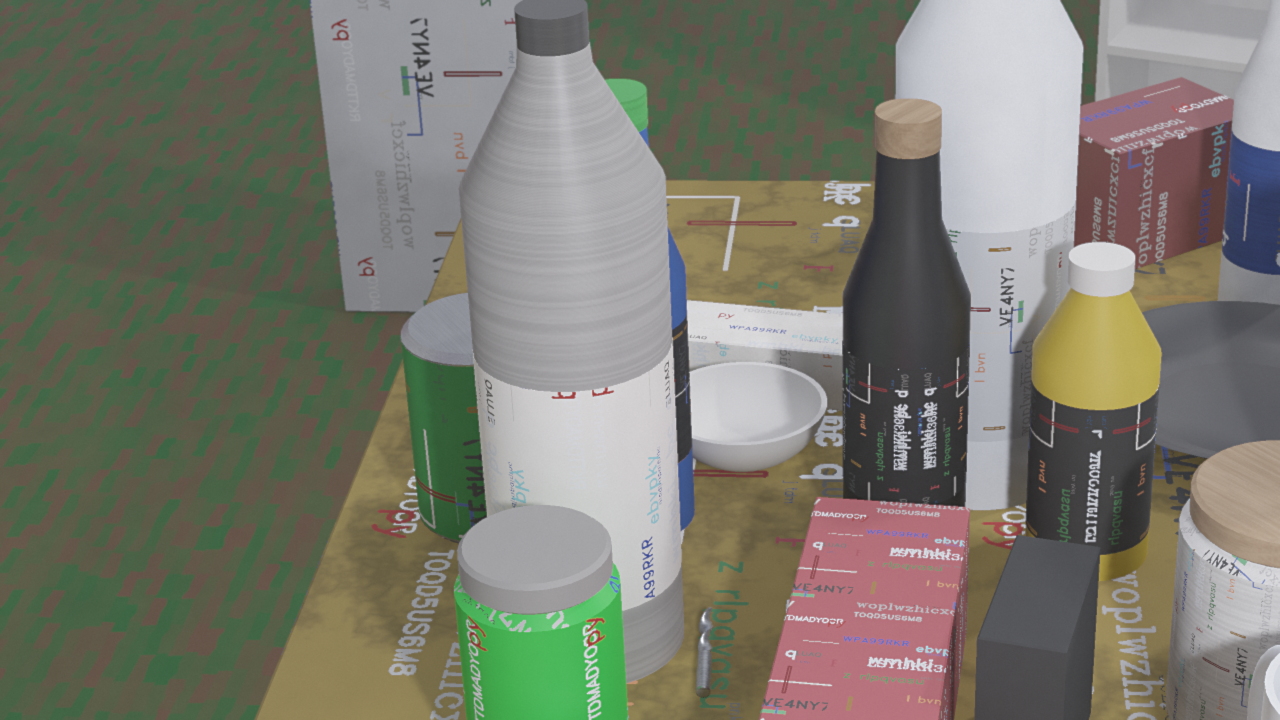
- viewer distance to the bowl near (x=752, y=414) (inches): 49.9
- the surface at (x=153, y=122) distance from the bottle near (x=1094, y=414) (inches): 103.6
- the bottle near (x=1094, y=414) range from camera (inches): 42.6
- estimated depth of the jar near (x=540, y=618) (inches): 37.2
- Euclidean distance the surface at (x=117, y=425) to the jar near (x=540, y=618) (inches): 72.5
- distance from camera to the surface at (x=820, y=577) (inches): 39.9
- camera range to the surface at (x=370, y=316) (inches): 114.7
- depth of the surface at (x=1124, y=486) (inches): 43.4
